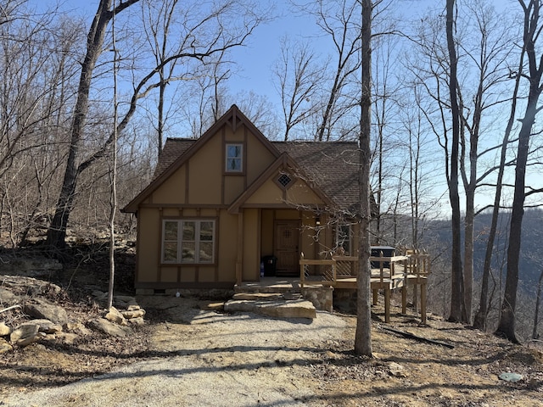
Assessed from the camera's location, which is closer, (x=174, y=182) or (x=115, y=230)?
(x=174, y=182)

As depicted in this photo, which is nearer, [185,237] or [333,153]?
[185,237]

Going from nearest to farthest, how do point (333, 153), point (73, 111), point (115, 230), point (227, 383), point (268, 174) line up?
1. point (227, 383)
2. point (73, 111)
3. point (268, 174)
4. point (333, 153)
5. point (115, 230)

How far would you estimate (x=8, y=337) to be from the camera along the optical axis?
631 cm

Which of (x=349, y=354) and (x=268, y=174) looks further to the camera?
(x=268, y=174)

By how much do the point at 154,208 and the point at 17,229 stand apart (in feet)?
13.2

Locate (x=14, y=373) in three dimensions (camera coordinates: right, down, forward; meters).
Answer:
(-3.68, 2.44, 5.42)

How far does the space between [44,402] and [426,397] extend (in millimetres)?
5522

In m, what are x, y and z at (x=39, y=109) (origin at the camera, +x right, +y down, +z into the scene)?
(-5.68, -2.29, 9.25)

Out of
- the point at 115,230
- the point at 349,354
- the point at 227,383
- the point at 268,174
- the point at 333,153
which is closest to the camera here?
the point at 227,383

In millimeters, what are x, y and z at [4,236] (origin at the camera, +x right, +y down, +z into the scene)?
(-9625, 1209, 13641)

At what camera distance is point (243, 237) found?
12.7 metres

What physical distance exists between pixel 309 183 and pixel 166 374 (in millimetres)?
7477

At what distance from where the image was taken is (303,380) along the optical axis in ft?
20.5

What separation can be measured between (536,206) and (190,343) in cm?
1588

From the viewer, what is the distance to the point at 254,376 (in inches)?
247

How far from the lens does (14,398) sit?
480 centimetres

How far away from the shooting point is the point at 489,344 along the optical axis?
425 inches

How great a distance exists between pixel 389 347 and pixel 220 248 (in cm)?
634

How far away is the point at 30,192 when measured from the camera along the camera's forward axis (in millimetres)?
11227

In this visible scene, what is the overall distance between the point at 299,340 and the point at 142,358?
10.9 feet

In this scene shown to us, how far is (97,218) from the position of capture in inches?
698

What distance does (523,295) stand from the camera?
116 feet
